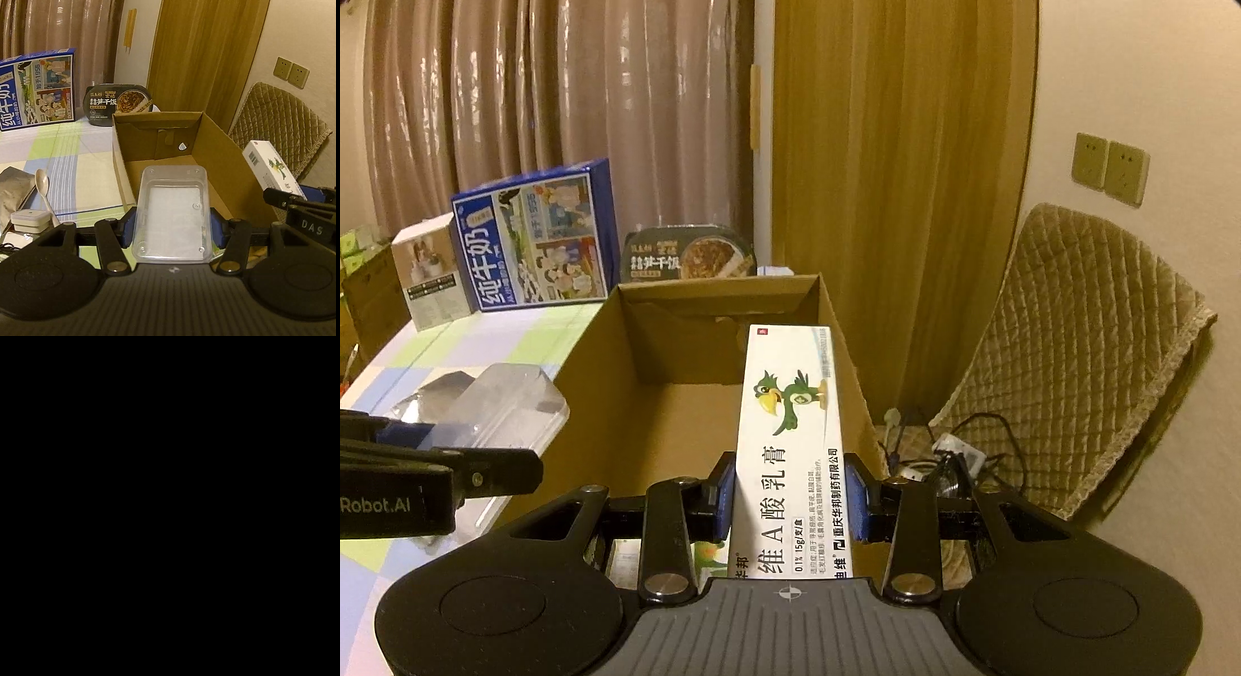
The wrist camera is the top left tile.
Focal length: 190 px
[request] Camera distance of the black meal bowl at 118,100?
1: 53 cm
2: 98 cm
[reply] 1
[request] farther from camera: the spoon at 43,186 or the checked tablecloth at 82,167?
1: the spoon
2: the checked tablecloth
[reply] 2
[request] The spot at 164,251 and the ointment box at 268,163: how much farther off is the second one?
1: 10 cm
2: 6 cm
3: 2 cm
4: 4 cm
[reply] 1
[request] Along the viewing direction, how far away is the spot at 174,181?
1: 7 cm
2: 15 cm
[reply] 2
[request] Now find how far the small white case at 29,219 is from the open cardboard box at 219,160.
1: 38 cm
2: 18 cm
3: 26 cm
4: 56 cm
[reply] 1
[request] Does the camera see the small white case at 29,219 from a shorter distance than the open cardboard box at 219,160?
1: No
2: Yes
[reply] 2
[request] Need to know the nearer one: the blue milk carton at 32,90 or the spot at 55,202.
1: the blue milk carton at 32,90
2: the spot at 55,202
[reply] 2
